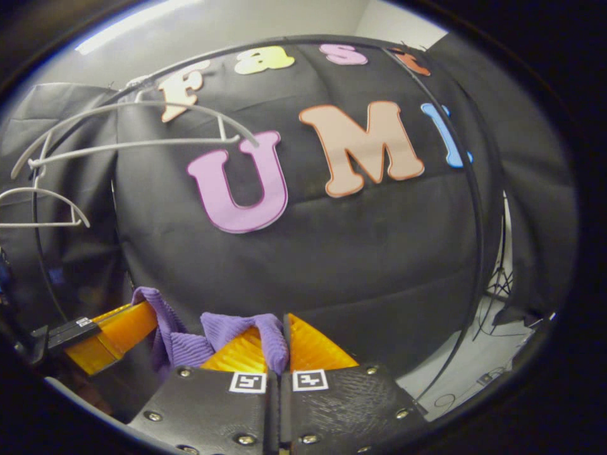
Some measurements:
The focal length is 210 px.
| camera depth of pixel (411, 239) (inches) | 20.9 |
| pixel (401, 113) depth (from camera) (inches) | 20.5 |
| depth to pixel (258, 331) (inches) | 4.3 |
